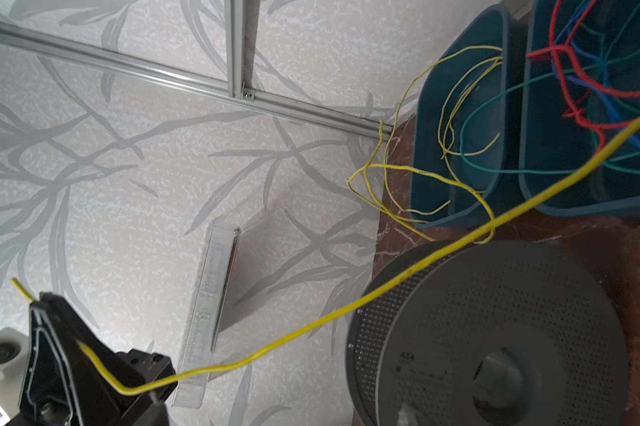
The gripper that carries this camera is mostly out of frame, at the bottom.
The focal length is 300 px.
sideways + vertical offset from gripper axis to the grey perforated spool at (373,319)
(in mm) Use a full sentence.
The gripper should go 88 mm to the right and 88 mm down.
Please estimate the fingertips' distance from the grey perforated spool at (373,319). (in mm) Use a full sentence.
From the end effector fingertips to the grey perforated spool at (373,319) it is 194 mm.
